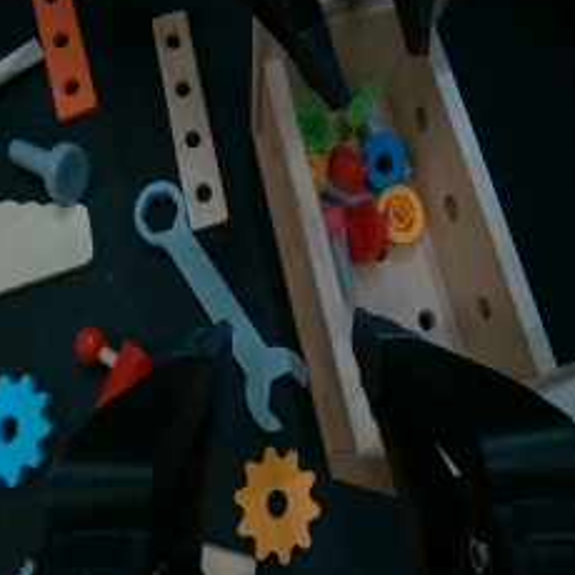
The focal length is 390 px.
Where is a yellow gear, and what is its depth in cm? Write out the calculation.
Position in the image: (276, 533)
Opposite edges: (241, 506), (318, 506)
Span in the image = 318 - 241 = 77 px
Actual span: about 4.6 cm
Depth = focal length * actual span / span in the image = 390 * 4.6 / 77 = 23.3 cm
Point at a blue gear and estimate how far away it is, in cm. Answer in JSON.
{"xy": [16, 406], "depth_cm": 22.9}
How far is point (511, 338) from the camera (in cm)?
20.9
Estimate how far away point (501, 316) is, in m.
0.214
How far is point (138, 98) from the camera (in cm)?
28.7
